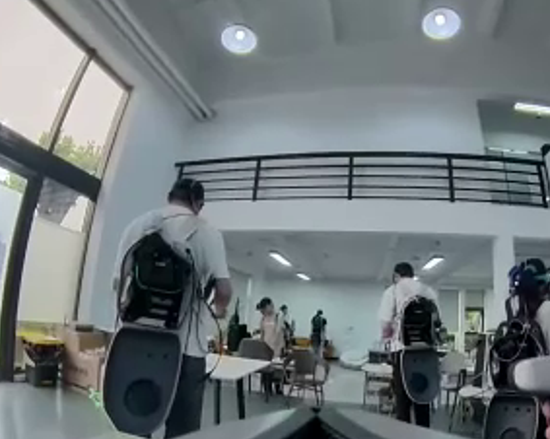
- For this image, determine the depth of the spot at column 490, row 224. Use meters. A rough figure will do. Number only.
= 3.4
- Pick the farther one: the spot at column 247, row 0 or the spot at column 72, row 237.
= spot at column 247, row 0
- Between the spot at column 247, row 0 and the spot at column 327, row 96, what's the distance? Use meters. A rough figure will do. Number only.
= 2.0
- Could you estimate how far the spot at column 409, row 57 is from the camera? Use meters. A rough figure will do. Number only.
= 4.5
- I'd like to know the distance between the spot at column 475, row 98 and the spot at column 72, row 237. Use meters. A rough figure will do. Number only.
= 6.3
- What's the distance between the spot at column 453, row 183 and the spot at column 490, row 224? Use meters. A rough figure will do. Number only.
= 0.8
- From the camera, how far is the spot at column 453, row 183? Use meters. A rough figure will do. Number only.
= 3.8
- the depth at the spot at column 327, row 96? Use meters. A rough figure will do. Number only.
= 4.9
